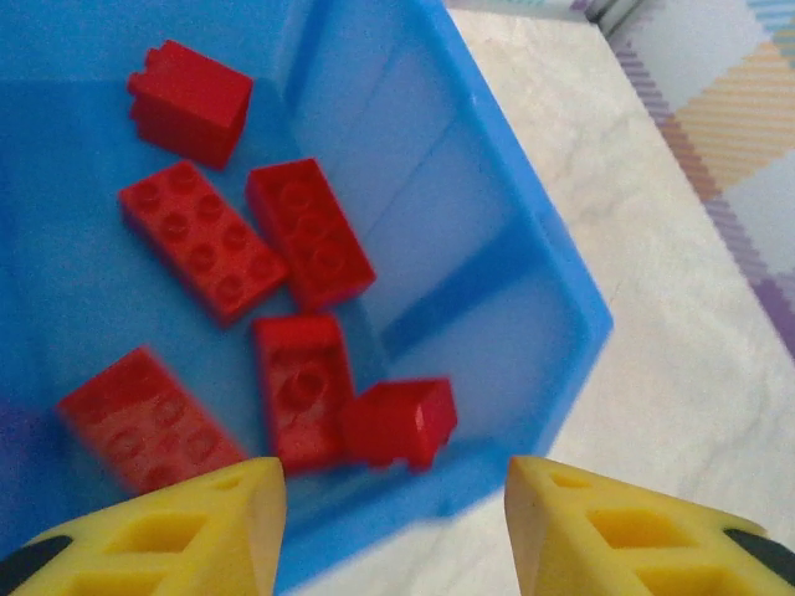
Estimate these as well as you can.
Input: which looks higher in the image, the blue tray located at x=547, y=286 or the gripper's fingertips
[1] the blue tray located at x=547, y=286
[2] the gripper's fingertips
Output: [1]
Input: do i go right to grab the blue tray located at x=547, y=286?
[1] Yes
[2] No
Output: [1]
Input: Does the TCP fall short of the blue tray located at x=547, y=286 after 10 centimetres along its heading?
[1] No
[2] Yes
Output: [1]
